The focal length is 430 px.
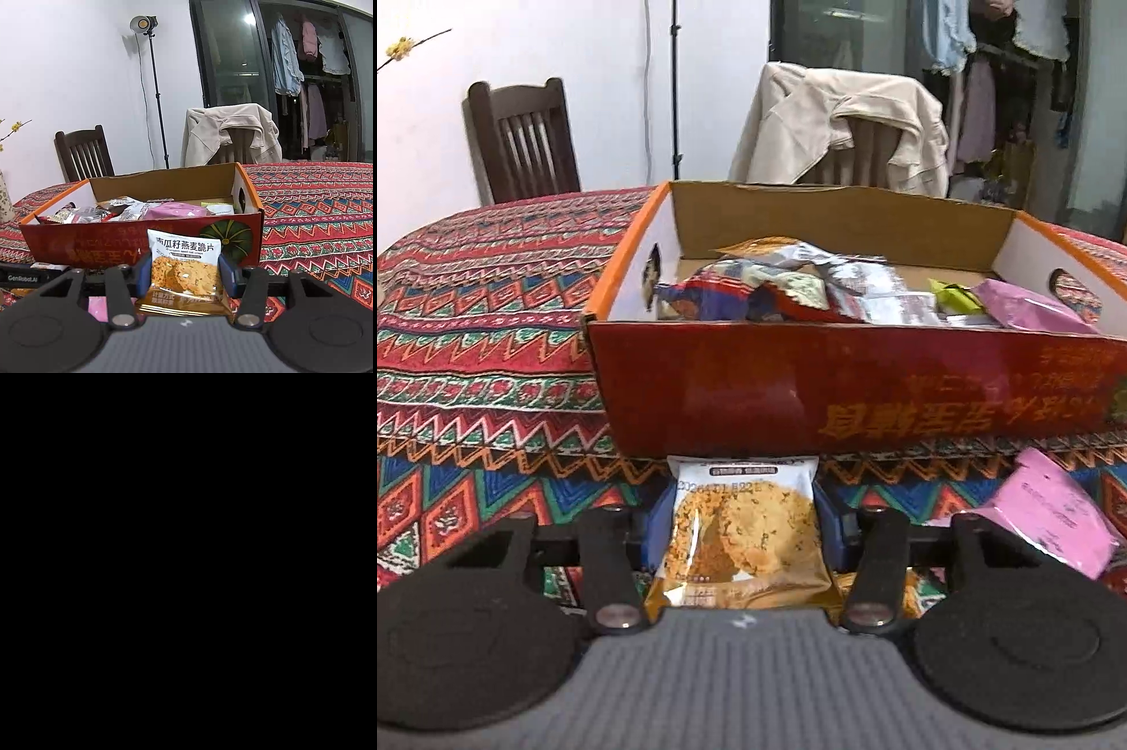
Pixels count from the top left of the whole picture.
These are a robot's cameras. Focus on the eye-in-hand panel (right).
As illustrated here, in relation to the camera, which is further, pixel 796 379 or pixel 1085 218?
pixel 1085 218

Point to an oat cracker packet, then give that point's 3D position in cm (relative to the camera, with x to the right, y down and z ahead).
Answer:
[745, 537], at (-0.2, 5.5, 13.9)

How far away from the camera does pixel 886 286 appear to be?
259 millimetres

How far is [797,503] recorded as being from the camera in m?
0.148

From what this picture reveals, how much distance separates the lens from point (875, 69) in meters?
1.599

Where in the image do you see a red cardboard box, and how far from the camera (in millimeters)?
(865, 392), 163 millimeters

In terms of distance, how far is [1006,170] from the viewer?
309.4 centimetres

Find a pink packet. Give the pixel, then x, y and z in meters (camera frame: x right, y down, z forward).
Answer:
[1050, 520], at (0.119, 0.057, 0.134)

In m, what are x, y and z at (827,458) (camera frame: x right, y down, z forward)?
(0.034, 0.037, 0.188)

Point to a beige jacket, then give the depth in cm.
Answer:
(843,128), 99.3 cm

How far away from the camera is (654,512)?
105 mm

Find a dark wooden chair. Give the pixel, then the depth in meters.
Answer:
(525, 145), 0.742 meters

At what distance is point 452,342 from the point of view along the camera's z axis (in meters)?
0.258

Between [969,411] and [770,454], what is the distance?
0.300 ft

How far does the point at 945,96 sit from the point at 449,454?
3.409m

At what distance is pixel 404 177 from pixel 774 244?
58.9 cm

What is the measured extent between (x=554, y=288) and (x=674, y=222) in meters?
0.112

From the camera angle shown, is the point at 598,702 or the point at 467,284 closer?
the point at 598,702

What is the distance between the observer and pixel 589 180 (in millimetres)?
1140

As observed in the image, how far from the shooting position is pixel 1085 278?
0.838ft

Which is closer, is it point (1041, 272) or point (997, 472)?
point (997, 472)

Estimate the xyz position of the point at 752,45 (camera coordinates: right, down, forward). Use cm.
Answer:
(0.7, -136.5, 140.7)
